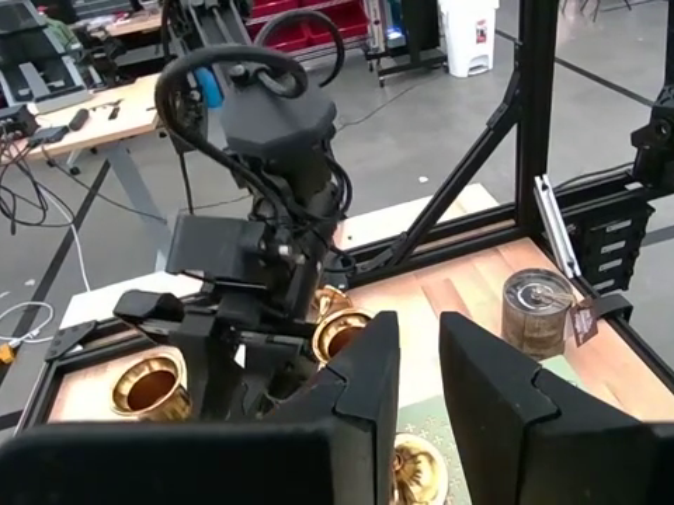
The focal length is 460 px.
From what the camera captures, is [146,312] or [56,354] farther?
[56,354]

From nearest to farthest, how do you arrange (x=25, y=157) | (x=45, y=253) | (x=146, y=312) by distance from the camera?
(x=146, y=312) → (x=25, y=157) → (x=45, y=253)

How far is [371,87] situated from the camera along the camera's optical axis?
393.6cm

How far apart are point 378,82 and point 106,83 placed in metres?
2.405

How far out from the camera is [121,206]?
303.3 centimetres

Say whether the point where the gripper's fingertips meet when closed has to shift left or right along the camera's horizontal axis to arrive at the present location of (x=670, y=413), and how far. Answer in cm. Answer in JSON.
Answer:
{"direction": "right", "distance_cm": 32.7}

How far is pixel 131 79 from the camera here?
230.4 centimetres

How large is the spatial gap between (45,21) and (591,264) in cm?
379.4

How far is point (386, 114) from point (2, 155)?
2412 mm

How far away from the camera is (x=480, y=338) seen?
86 millimetres

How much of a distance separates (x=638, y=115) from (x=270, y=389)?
3155 mm

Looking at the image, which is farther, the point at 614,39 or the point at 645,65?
the point at 614,39

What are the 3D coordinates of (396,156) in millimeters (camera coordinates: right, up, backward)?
(383, 609, -2864)

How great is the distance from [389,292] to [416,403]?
204mm

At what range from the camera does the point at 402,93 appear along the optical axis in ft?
12.182

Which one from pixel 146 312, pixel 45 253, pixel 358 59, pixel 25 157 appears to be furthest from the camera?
pixel 358 59

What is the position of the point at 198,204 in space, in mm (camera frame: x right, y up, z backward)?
(-841, 297, -2886)

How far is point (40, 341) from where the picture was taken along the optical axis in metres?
2.174

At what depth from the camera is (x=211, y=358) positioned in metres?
0.281

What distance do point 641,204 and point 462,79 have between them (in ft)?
11.034

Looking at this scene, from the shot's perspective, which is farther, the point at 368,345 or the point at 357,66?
the point at 357,66

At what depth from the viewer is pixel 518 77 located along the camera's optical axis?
1.853 feet

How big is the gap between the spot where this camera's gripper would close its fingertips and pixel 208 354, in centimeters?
20.1

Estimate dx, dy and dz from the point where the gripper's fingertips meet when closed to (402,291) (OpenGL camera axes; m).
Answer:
(0.078, -0.038, -0.565)

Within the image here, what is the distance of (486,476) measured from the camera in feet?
0.237

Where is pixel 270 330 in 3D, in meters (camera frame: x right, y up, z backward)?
(-0.042, -0.049, -0.293)

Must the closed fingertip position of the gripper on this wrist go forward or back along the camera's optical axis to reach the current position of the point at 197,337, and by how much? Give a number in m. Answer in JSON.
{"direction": "forward", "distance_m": 0.171}
